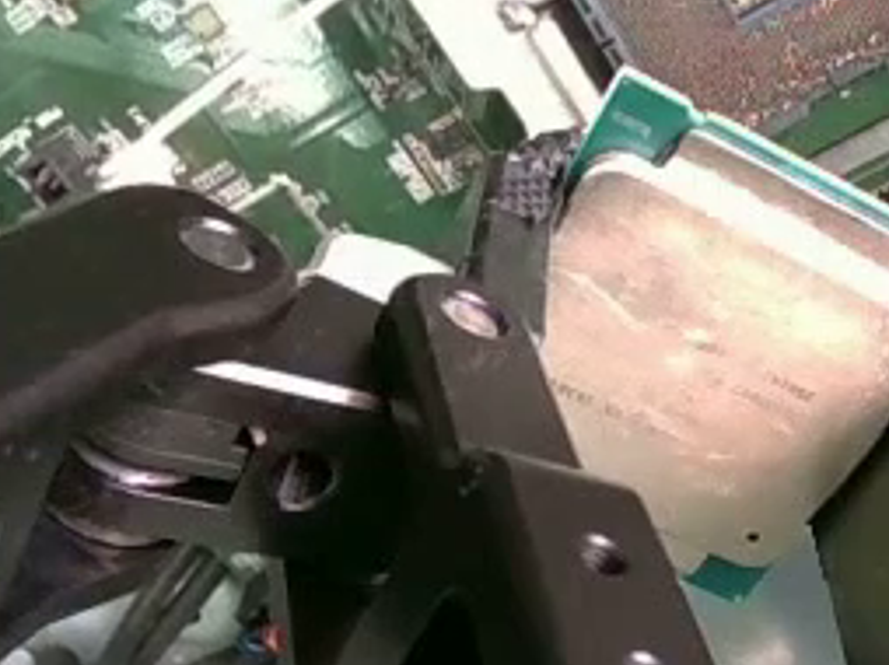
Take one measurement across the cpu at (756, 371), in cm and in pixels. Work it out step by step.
Actual size ≈ 4.0 cm
Opposite edges: (551, 259), (877, 437)
Apparent size = √((877 − 551)² + (437 − 259)²) = 371 px
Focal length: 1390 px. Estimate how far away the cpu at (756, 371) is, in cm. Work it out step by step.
Distance = focal length × actual size / apparent size = 1390 × 4.0 / 371 = 15.0 cm
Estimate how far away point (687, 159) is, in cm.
14.6
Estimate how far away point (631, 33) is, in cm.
20.4
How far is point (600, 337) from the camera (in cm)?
14.6
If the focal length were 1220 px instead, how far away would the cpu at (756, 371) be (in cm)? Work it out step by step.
Distance = focal length × actual size / apparent size = 1220 × 4.0 / 371 = 13.2 cm
